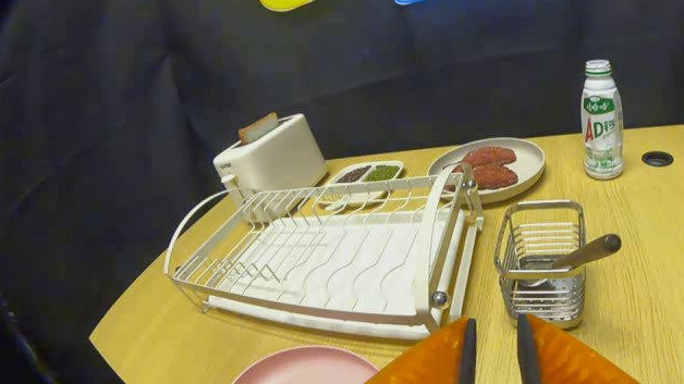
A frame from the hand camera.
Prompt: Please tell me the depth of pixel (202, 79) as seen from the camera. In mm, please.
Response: The depth is 1046 mm.

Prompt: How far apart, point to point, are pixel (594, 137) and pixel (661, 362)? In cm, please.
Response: I'd say 35.9 cm.

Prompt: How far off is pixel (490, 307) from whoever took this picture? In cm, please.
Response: About 30.5 cm.

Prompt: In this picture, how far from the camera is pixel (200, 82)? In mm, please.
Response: Roughly 1052 mm.

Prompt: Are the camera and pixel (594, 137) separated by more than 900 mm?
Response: No.

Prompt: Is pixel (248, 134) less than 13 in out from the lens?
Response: No.

